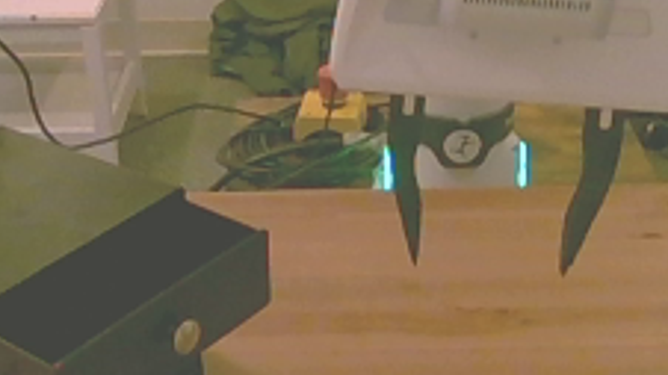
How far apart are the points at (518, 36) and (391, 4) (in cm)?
7.0
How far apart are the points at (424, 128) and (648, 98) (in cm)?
11.9
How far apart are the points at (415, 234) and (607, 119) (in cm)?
12.2
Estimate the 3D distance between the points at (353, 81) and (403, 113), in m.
0.034
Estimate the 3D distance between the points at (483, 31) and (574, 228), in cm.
12.2
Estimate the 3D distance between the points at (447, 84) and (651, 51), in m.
0.107
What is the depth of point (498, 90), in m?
0.621
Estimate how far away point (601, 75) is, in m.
0.611
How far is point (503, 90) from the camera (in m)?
0.621
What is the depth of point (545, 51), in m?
0.612
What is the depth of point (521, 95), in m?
0.621
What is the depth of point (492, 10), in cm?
61.2
